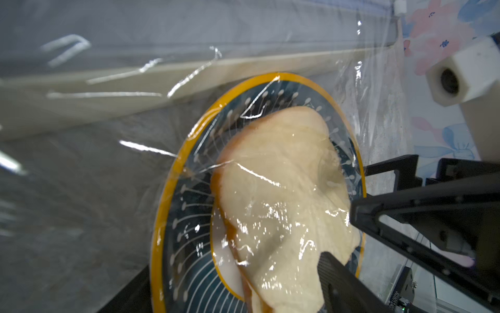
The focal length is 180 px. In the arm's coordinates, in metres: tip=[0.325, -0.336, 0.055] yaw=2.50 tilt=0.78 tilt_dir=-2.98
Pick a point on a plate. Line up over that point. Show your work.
Plate: pixel (195, 274)
Spot straight below the gripper: (246, 258)
Offset right in the image ≈ -0.025 m
Offset up in the image ≈ -0.005 m
Image right, in the arm's axes = (cos(yaw), sin(yaw)) = (cos(2.50), sin(2.50)) = (-0.801, 0.598)
Image up, in the arm's axes = (-sin(yaw), cos(yaw)) = (-0.598, -0.801)
Move = offset right × image right + offset up × image up = -0.025 × (-0.801, 0.598) + (-0.005) × (-0.598, -0.801) = (0.023, -0.011) m
Goal = tip + move = (0.325, -0.336) + (0.023, -0.011) = (0.348, -0.347) m
Length of the move = √(0.023² + (-0.011)²) = 0.025 m
Lined up to begin with (within 0.02 m)? 0.025 ≥ 0.02, so no
